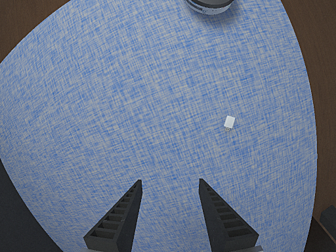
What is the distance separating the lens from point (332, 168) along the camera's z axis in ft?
3.477

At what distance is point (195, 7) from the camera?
215 mm

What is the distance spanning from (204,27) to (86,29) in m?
0.199

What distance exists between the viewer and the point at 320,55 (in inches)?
33.74

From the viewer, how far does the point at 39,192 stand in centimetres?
33.5

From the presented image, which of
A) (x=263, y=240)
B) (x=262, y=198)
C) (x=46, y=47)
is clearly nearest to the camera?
(x=46, y=47)

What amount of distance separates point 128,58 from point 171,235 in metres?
0.369

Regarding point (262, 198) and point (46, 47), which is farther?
point (262, 198)

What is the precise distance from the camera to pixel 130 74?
10.26 inches

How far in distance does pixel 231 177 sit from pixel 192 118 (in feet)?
0.440

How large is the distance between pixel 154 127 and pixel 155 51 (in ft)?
0.398

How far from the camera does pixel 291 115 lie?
26.1 cm

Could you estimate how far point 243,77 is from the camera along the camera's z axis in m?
0.252

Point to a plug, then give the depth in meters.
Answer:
(229, 122), 0.265 meters

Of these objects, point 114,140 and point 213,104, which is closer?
point 213,104

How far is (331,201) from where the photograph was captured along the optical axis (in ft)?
3.762

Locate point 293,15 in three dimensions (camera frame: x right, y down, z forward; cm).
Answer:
(88.4, -77.8, 81.1)

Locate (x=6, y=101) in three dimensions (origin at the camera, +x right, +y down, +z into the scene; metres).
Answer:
(-0.385, -0.059, 0.283)
